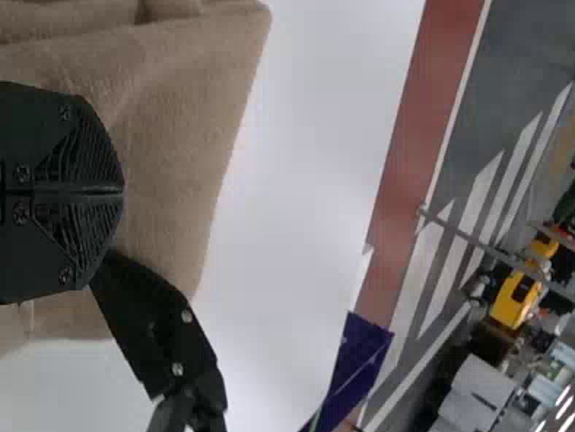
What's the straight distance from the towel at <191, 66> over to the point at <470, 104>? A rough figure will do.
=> 3.6 m
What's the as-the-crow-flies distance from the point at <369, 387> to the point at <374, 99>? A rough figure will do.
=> 2.3 m
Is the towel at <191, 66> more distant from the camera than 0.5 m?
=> No
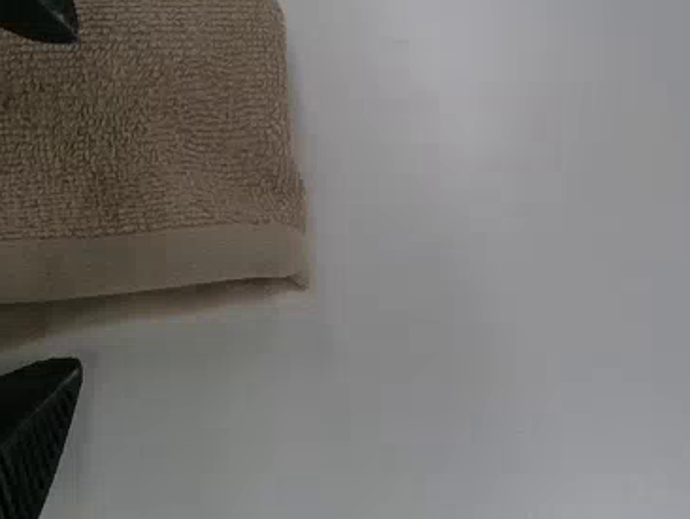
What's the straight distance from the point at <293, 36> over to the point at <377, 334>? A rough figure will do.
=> 0.1 m
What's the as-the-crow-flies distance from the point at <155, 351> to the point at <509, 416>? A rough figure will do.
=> 0.1 m
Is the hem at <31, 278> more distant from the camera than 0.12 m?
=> Yes
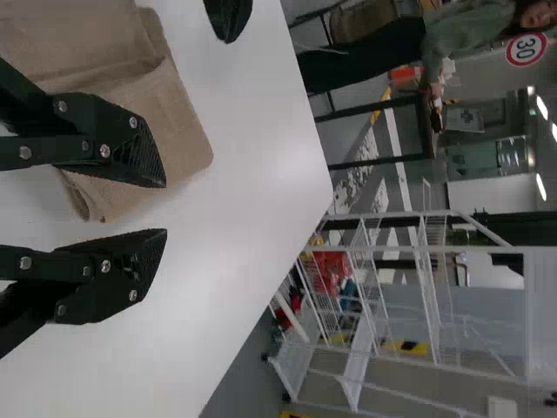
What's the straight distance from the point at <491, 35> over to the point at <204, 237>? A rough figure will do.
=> 1.7 m
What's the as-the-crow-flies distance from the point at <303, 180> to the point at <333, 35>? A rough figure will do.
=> 1.9 m
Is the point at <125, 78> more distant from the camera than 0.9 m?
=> No
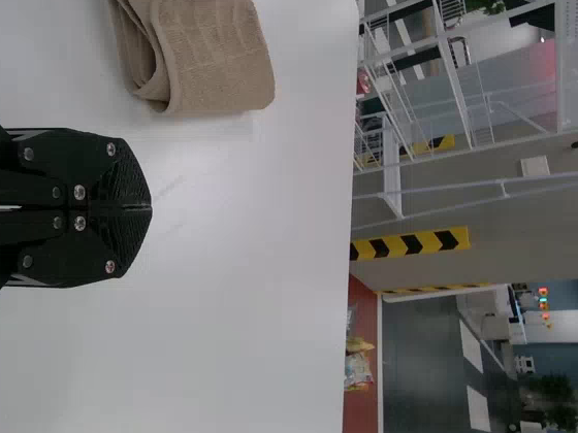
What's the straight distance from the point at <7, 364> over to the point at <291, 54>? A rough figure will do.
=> 0.5 m
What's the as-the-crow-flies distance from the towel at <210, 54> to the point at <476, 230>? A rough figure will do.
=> 2.1 m
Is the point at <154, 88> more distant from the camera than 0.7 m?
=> No
